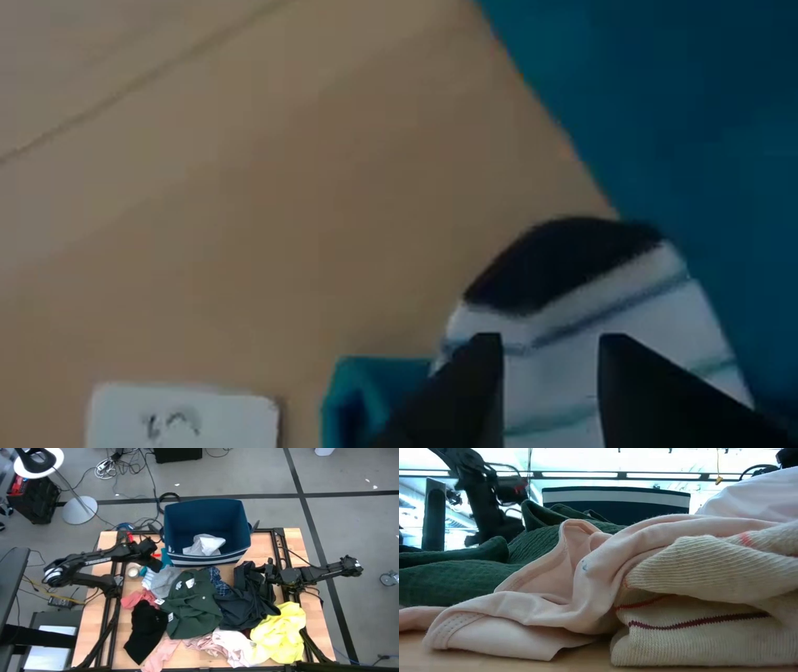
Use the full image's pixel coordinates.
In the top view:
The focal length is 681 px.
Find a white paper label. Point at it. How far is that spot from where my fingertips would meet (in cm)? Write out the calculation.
Where the fingertips would meet: pixel (553, 361), depth ≈ 11.0 cm
White paper label: pixel (185, 446), depth ≈ 16.1 cm
Forward = object depth − fingertip depth = 16.1 − 11.0 = 5.1 cm
Right of the fingertips ≈ -8.3 cm
Down from the fingertips ≈ 3.0 cm
Total distance = √(forward² + right² + down²) = √(5.1² + (-8.3)² + 3.0²) = 10.2 cm
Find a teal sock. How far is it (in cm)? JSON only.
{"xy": [696, 90], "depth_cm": 16.1}
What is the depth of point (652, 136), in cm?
16.3
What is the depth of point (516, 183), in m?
0.166
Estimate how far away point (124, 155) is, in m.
0.167
